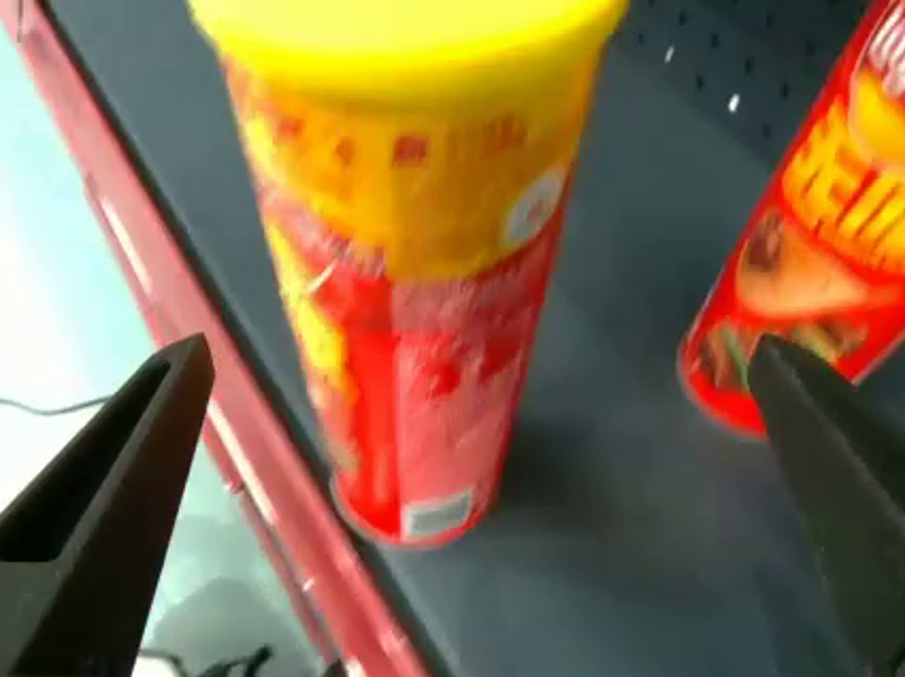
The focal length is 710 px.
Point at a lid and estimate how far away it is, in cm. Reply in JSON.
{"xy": [418, 52], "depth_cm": 8.4}
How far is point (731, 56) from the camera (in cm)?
37.6
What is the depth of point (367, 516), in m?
0.249
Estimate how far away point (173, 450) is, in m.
0.104
